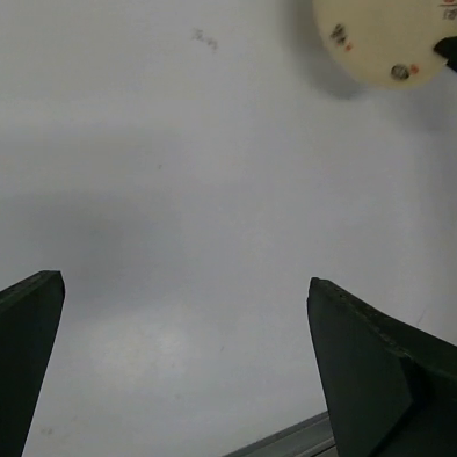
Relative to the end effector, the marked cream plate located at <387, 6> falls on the right.
